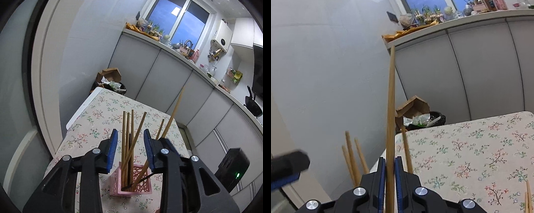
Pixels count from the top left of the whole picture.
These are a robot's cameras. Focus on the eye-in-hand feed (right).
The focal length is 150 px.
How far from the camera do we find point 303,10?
1.405 ft

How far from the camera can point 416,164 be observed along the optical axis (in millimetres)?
412

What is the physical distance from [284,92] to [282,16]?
0.971 feet

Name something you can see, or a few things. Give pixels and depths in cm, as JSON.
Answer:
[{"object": "table", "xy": [480, 149], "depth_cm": 37.8}]

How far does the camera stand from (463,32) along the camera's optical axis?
78.4 cm

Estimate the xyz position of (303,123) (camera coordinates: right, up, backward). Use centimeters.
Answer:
(-29.9, -4.3, -39.3)

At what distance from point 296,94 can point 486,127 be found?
0.619 m

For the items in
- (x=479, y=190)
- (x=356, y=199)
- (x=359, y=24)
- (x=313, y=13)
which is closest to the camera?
(x=356, y=199)

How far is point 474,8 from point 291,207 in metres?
1.716

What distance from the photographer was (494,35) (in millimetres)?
715

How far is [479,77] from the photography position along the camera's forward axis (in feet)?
2.758

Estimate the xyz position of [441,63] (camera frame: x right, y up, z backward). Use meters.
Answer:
(0.241, 0.269, -0.902)

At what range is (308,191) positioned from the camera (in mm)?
232

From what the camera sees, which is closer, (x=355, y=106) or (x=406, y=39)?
(x=355, y=106)

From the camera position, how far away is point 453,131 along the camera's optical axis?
520mm

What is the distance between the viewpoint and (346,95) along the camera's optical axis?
58.1 cm

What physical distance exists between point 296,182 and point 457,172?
36.3 cm

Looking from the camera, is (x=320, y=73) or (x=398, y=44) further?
(x=398, y=44)
